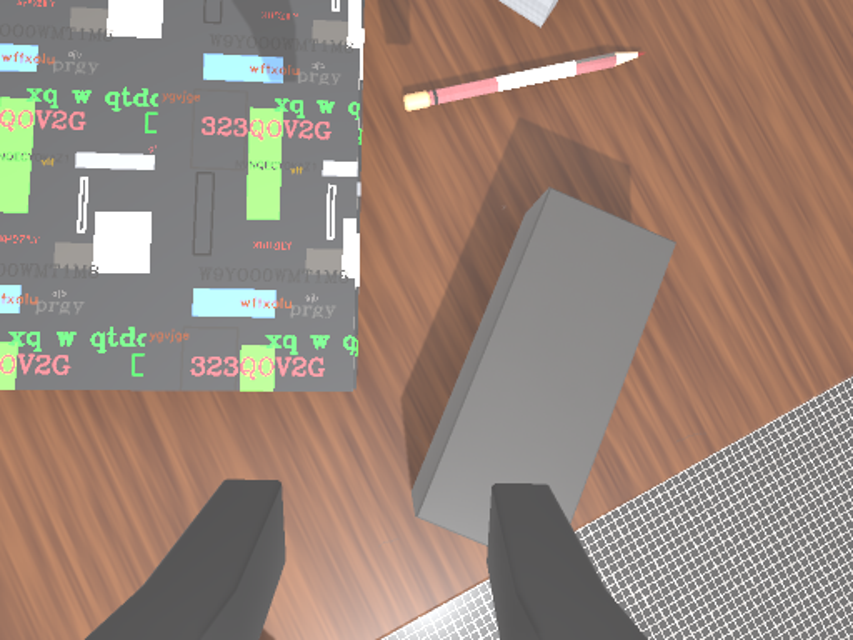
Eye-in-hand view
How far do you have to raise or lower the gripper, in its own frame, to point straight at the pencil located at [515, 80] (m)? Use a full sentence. From the hand camera's perspective, the pencil located at [515, 80] is offset from the gripper centerline by 0.097 meters up.
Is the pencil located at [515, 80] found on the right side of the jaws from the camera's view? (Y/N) Y
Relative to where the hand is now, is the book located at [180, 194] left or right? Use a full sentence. To line up with the book located at [180, 194], the gripper must shift left.
